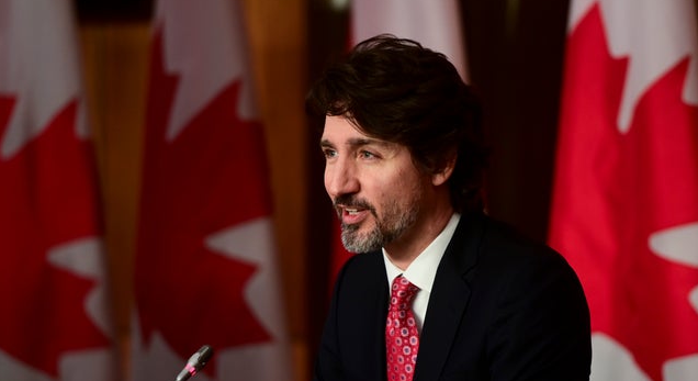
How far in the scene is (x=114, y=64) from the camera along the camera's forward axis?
7.47 metres

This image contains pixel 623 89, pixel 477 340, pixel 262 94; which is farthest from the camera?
pixel 262 94

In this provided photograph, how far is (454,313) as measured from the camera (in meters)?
3.27

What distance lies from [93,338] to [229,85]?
95 cm

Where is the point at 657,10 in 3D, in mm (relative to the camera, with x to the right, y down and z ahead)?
(903, -526, 5171)

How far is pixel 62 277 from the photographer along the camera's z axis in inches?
230

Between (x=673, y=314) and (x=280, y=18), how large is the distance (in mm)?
2818

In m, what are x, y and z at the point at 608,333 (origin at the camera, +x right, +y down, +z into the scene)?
(0.75, 0.41, 5.13)

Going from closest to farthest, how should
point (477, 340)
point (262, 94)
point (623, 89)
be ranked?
point (477, 340), point (623, 89), point (262, 94)

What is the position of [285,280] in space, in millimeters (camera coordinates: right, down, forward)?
(-264, 376, 7408)

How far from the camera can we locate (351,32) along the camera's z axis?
5.80 metres

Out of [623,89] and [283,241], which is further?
[283,241]

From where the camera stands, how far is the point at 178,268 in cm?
587

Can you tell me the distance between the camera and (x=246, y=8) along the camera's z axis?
24.0ft

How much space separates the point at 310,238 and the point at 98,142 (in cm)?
98

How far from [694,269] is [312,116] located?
1698mm

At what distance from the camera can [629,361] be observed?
5.10 m

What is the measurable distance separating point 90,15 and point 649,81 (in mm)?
3016

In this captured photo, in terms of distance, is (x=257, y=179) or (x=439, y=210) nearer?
(x=439, y=210)

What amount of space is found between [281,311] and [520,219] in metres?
1.48

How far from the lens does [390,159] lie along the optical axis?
3361 millimetres

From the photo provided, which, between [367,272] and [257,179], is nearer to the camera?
[367,272]

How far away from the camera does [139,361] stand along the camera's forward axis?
590 centimetres
